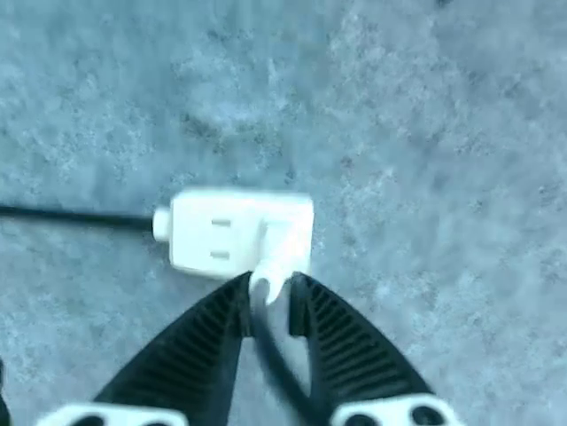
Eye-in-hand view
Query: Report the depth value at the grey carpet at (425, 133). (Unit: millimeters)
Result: The camera is 128 mm from the grey carpet at (425, 133).
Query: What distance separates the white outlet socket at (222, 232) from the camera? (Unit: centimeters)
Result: I'd say 12.8 cm.
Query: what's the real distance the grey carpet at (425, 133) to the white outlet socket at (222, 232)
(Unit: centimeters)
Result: About 7.2 cm apart.
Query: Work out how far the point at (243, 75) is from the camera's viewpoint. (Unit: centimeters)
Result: The camera is 12.4 cm from the point at (243, 75).
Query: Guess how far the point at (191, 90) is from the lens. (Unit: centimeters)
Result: About 12.5 cm from the camera.
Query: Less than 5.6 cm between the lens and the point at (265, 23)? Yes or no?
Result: No.
